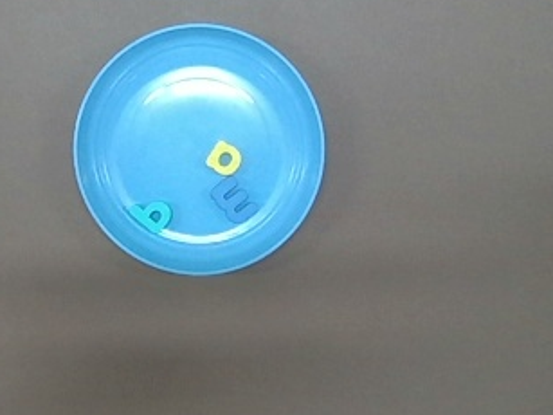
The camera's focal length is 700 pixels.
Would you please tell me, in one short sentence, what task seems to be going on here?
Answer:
It looks like small letter-shaped pieces are being placed into or picked out of a round dish, though no action is visible.
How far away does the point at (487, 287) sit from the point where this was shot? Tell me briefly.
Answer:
Around 61.2cm.
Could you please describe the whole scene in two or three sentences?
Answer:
A round, bright blue plate or shallow dish rests on a plain grey-brown surface, seen from above. Inside it are three small letter-shaped pieces: one yellow, one teal and one darker blue. The rest of the surface is empty.
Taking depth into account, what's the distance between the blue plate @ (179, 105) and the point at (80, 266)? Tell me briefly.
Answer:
Around 15.7cm, point to point.
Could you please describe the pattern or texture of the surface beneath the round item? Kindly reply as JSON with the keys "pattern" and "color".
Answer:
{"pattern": "plain, with faint shading", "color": "grey-brown"}
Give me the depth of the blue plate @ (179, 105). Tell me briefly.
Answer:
Somewhere near 55.7cm.
